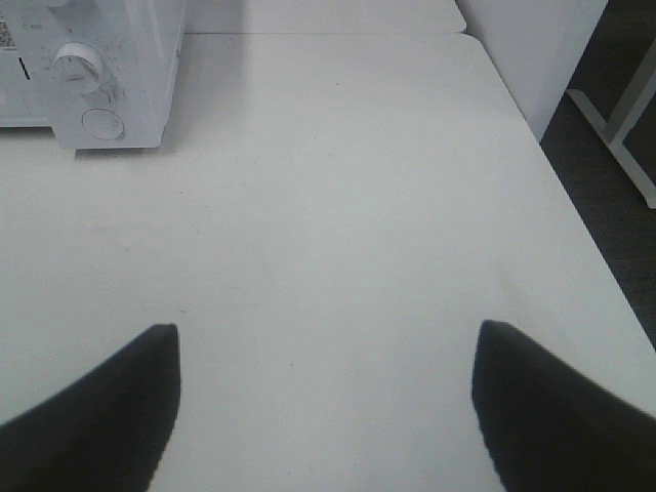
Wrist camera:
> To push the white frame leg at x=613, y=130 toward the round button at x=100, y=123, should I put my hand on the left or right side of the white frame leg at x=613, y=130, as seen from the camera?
Right.
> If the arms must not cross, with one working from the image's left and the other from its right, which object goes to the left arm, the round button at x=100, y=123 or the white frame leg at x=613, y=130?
The round button.
